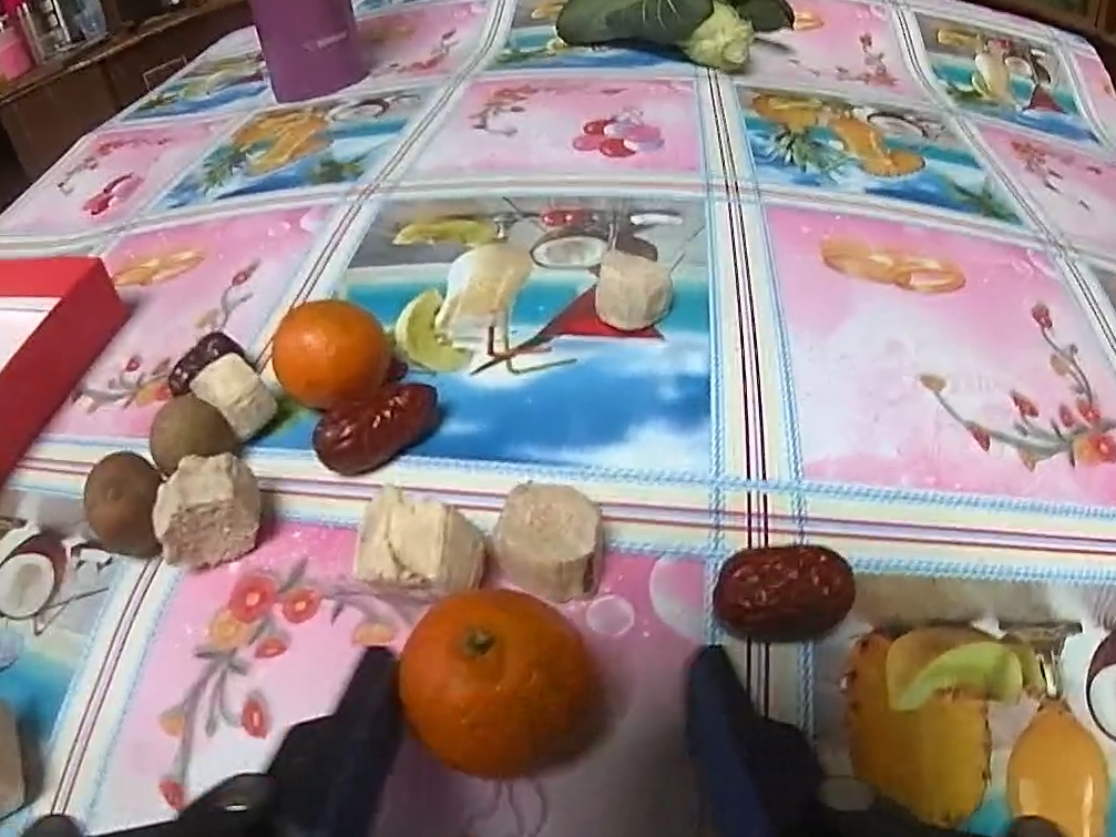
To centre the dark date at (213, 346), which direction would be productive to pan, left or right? Left.
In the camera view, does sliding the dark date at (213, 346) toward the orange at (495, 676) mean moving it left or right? Right.
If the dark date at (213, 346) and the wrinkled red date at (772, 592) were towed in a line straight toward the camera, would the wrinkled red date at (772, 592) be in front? Yes.
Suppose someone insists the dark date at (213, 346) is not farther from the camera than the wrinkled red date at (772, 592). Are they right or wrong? Wrong.
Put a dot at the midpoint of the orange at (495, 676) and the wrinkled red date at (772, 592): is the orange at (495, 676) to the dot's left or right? Left.
